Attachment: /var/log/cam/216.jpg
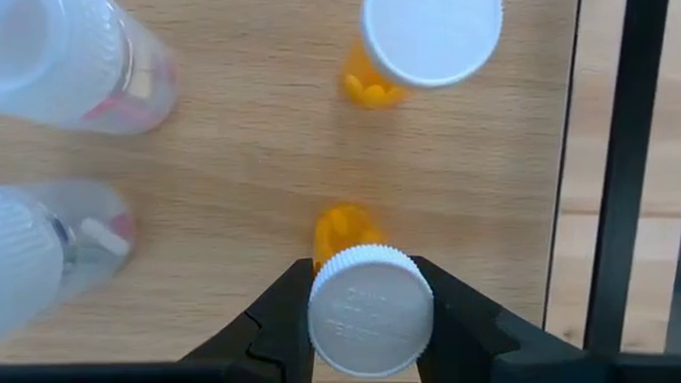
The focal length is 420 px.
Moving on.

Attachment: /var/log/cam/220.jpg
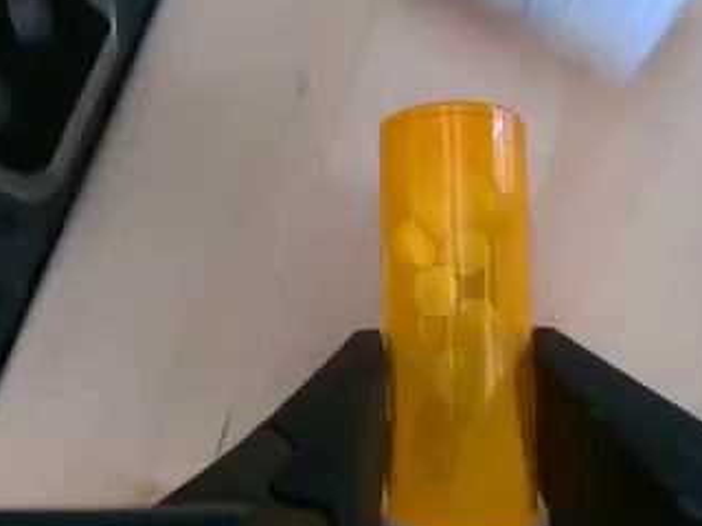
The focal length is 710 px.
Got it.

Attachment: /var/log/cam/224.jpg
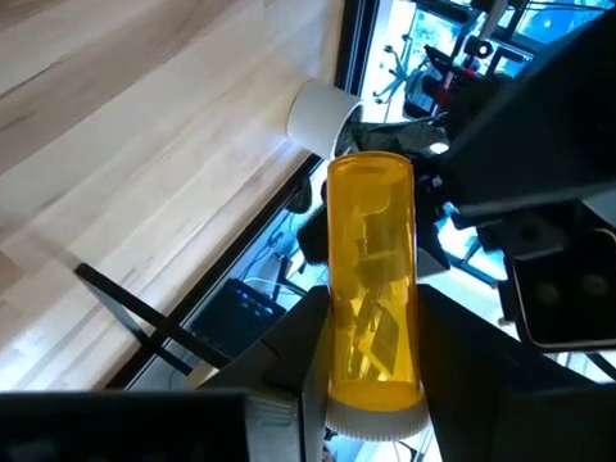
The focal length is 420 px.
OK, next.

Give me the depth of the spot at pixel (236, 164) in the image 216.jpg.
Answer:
14 centimetres.
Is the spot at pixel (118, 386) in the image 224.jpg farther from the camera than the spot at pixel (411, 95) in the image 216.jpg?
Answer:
Yes.
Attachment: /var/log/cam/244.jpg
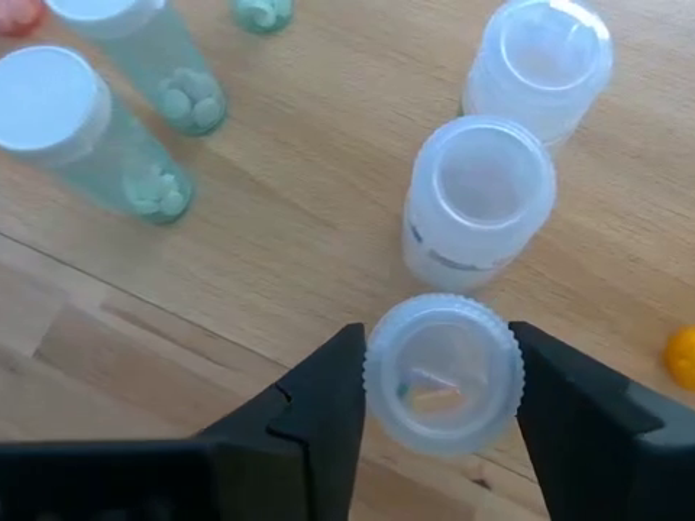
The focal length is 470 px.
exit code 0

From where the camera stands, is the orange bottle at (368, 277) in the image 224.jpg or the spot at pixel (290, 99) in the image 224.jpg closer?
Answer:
The orange bottle at (368, 277) in the image 224.jpg.
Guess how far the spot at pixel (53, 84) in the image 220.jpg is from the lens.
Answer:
14 centimetres.
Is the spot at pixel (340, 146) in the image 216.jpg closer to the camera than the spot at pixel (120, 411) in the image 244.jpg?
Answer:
Yes.
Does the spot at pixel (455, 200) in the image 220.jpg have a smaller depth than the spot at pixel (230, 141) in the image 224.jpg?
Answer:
Yes.
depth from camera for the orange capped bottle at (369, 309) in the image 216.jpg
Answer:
8 centimetres.
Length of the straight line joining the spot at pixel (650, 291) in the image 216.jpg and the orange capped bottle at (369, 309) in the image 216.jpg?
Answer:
33 centimetres.
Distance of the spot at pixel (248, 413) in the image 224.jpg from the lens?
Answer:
4 centimetres.
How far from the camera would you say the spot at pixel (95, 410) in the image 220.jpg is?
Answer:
15 centimetres.
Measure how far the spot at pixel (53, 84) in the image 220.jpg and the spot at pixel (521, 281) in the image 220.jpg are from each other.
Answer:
10 centimetres.
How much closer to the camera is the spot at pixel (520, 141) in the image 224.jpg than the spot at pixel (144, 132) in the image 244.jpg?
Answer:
4 centimetres.
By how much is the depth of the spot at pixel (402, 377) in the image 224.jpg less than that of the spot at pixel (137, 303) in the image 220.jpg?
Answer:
6 centimetres.
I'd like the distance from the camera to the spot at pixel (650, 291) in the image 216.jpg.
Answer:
32 centimetres.
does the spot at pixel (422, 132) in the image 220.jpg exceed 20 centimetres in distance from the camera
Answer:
No.
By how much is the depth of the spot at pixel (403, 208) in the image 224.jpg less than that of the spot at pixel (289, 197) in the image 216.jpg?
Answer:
4 centimetres.
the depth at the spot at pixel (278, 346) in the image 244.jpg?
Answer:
16 centimetres.
